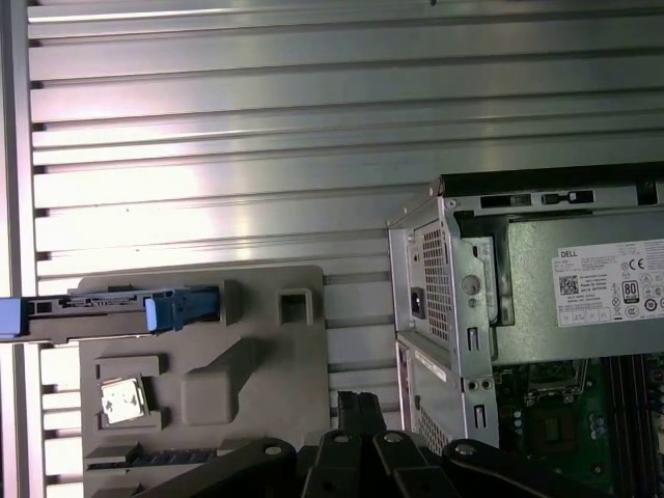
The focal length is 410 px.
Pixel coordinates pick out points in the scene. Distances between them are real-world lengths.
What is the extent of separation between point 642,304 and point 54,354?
1.462ft

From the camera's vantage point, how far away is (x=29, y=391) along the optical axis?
362 mm

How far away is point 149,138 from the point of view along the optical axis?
0.376 metres

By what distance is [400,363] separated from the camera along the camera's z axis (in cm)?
35.3

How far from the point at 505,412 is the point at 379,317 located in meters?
0.134

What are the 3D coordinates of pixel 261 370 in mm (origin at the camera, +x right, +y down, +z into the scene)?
(-62, 103, 363)

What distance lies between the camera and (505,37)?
1.281ft

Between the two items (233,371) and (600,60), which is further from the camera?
(600,60)

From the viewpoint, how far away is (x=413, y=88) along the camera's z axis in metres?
0.386

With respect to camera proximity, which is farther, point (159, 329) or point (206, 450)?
point (206, 450)

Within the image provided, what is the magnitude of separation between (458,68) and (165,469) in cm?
43.9

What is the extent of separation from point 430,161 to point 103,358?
339mm

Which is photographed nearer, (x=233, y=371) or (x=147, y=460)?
(x=233, y=371)

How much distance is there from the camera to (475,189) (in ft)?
0.689

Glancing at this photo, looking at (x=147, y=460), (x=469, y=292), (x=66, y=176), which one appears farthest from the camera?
(x=66, y=176)

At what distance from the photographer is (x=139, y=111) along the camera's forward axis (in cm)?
37.7

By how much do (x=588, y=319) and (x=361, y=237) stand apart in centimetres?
20.0

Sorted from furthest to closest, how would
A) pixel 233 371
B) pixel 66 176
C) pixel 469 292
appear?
pixel 66 176
pixel 233 371
pixel 469 292

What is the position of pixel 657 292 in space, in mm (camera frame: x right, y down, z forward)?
(177, 20, 221)

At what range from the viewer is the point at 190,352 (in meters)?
0.360

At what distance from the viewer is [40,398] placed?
1.189 feet

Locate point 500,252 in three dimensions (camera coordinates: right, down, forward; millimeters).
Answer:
(86, -1, 208)

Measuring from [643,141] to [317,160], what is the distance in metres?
0.314
